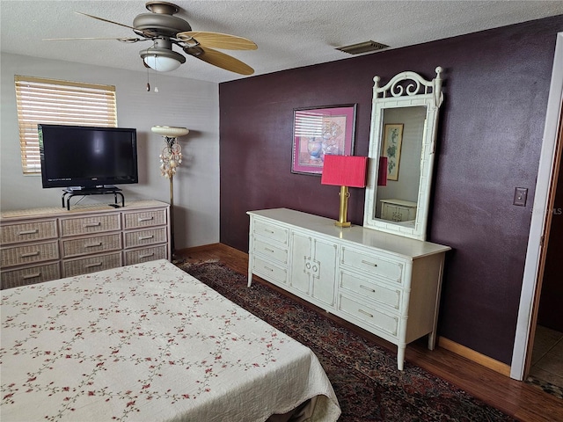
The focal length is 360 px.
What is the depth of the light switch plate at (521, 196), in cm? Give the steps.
Edge pixels: (521, 187), (519, 206)
True size ≈ 12.3 cm
Size in pixels = √((521 - 519)² + (206 - 187)²) = 19 px
Distance = focal length · true size / size in pixels = 360 · 12.3 / 19 = 233.1 cm
